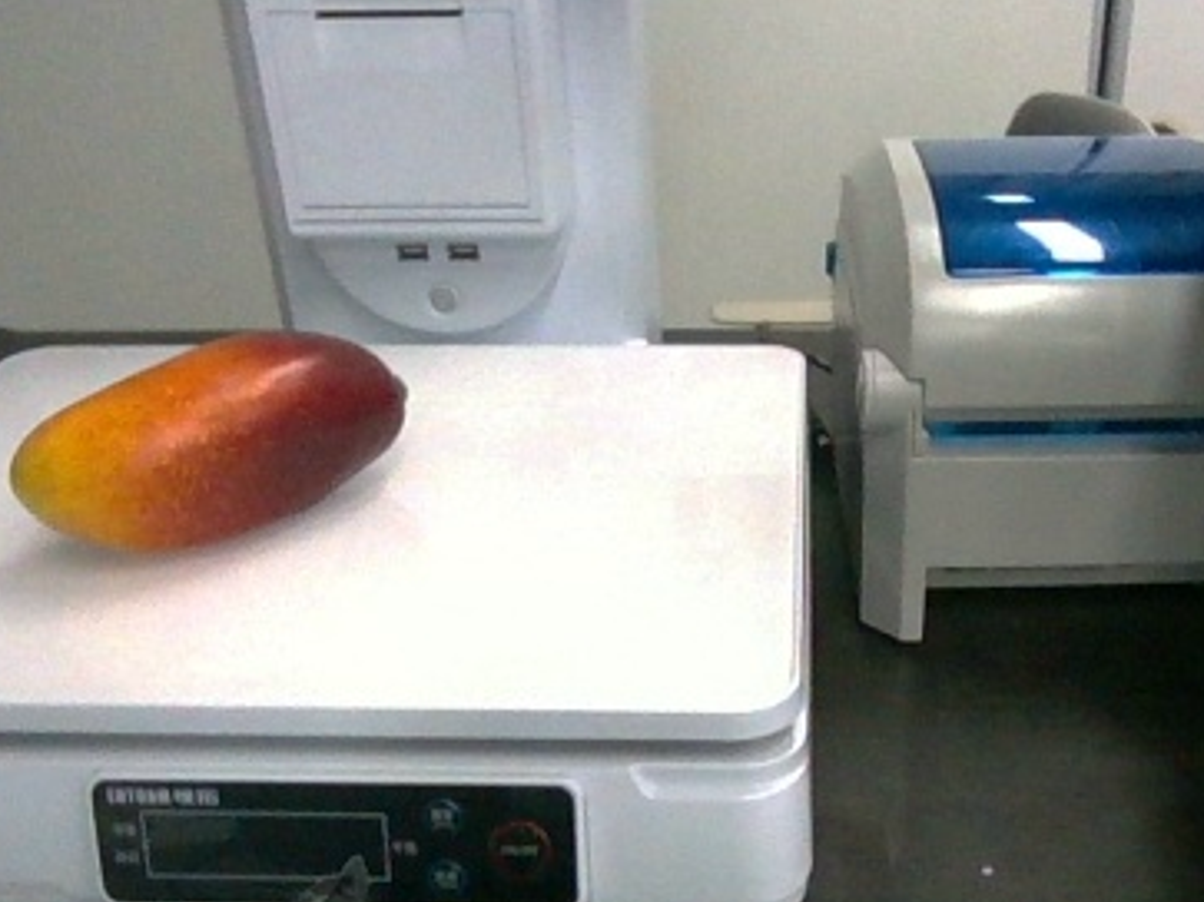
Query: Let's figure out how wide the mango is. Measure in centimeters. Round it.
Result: 6
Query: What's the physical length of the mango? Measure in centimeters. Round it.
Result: 11
